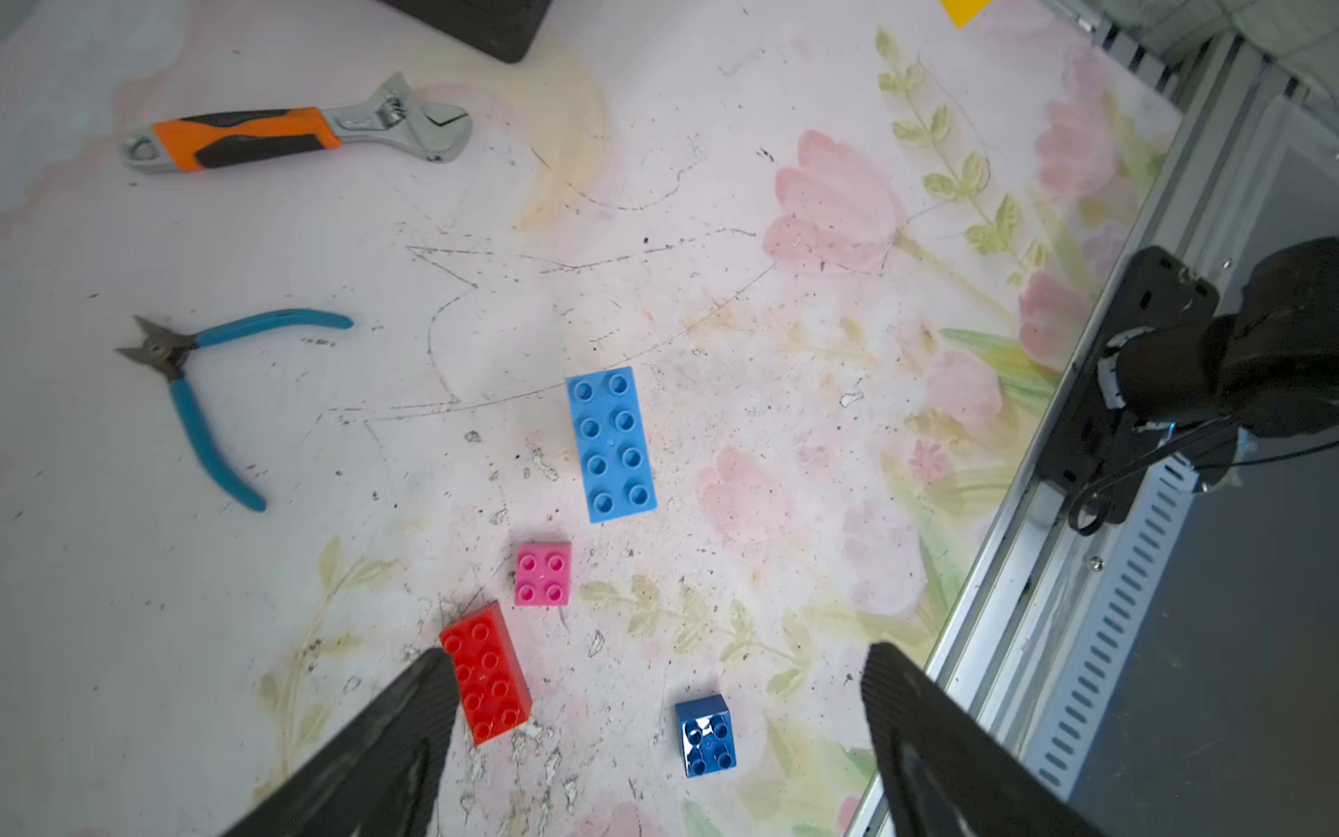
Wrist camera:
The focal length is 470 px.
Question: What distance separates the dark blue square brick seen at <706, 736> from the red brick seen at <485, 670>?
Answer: Roughly 13.7 cm in a straight line.

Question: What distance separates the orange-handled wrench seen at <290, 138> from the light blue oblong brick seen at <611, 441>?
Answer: Roughly 27.6 cm in a straight line.

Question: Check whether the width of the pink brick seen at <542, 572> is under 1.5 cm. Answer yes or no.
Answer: No

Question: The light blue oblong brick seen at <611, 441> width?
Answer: It's about 3.1 cm across.

